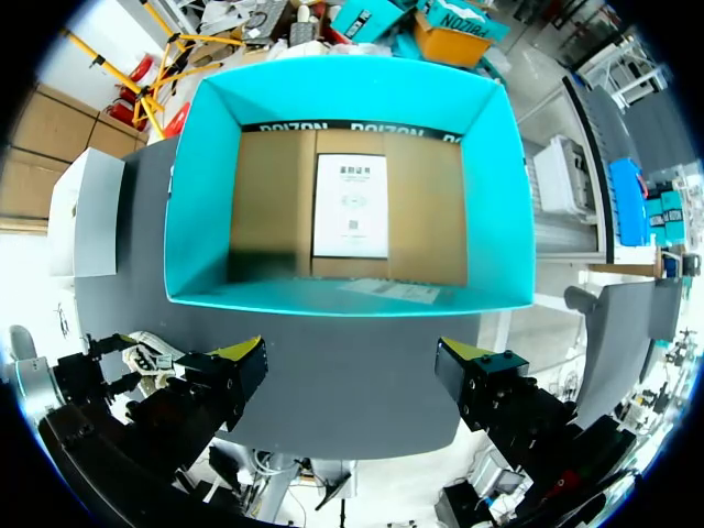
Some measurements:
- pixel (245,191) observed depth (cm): 34
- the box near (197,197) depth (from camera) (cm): 24
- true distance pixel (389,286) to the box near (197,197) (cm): 28
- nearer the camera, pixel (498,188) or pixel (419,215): pixel (498,188)
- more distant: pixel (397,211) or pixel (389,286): pixel (397,211)
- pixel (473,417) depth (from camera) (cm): 7
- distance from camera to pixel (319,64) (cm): 20
